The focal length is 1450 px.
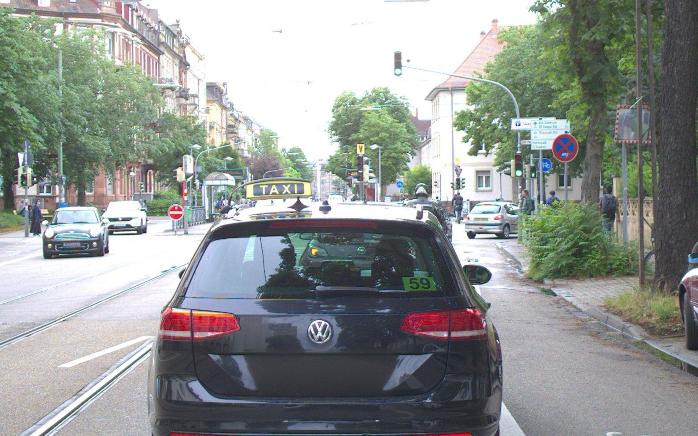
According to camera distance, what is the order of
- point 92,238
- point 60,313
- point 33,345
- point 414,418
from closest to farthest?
point 414,418, point 33,345, point 60,313, point 92,238

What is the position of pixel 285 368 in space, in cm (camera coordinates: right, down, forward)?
(-28, 66, 644)

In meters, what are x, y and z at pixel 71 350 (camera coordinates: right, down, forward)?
(-2.69, 1.28, 14.09)

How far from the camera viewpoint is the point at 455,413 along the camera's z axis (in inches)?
253

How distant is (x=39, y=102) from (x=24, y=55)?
6178mm

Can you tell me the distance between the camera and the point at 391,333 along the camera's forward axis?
6.43m

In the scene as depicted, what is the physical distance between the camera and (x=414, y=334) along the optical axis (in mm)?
6446

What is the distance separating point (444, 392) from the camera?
255 inches

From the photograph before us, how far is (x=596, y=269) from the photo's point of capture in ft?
90.4

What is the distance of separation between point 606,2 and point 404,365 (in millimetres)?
23133

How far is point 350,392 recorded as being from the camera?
21.2 feet

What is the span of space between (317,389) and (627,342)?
1009 cm

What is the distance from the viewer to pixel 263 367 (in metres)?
6.38

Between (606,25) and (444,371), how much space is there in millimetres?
22902

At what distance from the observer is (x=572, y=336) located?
54.1 feet

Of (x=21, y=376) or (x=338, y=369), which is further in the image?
(x=21, y=376)

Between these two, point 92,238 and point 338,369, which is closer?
point 338,369

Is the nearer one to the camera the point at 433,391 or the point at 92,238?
the point at 433,391

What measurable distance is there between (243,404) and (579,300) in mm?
16413

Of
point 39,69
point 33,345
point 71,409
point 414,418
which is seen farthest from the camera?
point 39,69

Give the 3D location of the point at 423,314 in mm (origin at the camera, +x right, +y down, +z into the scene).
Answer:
(336, 429, 6494)

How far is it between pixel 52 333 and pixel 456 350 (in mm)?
10435

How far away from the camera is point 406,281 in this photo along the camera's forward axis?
6539 millimetres
